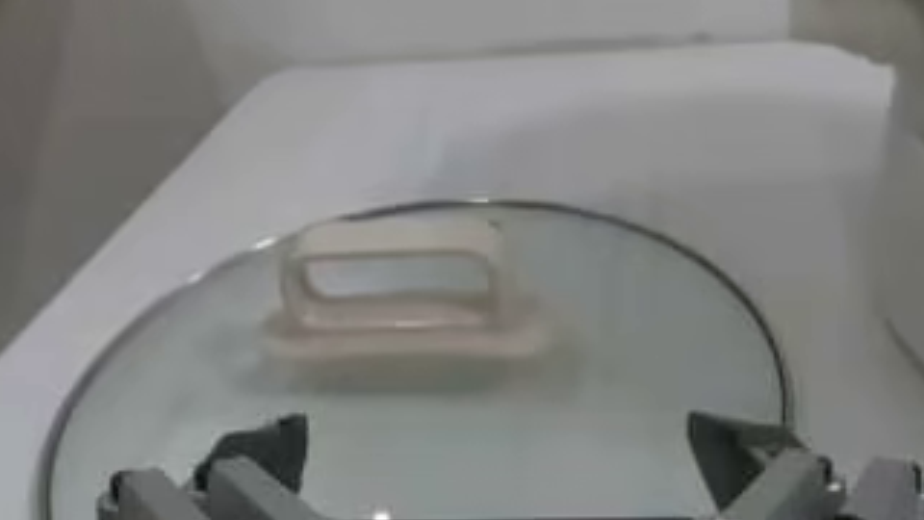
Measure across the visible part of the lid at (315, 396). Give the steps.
Real size ≈ 28.8 cm
Opposite edges: (49, 436), (766, 329)
Size in the image = √((766 - 49)² + (436 - 329)²) = 725 px
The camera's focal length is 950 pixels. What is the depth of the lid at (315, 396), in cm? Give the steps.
Depth = focal length · real size / size in the image = 950 · 28.8 / 725 = 37.7 cm
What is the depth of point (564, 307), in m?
0.41
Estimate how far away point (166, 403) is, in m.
0.39
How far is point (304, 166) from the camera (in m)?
0.58
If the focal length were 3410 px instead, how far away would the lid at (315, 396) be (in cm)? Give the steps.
Depth = focal length · real size / size in the image = 3410 · 28.8 / 725 = 135.5 cm
